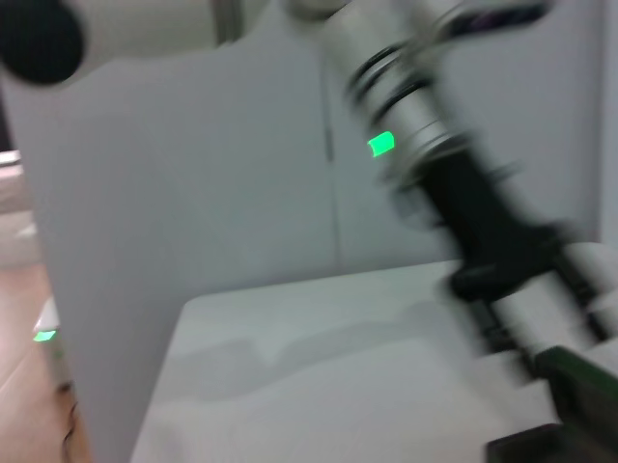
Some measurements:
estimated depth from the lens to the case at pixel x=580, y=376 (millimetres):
375
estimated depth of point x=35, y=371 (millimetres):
2224
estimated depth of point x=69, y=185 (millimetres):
756
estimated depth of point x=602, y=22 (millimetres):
721
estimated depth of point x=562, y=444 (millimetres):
397
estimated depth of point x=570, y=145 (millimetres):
793
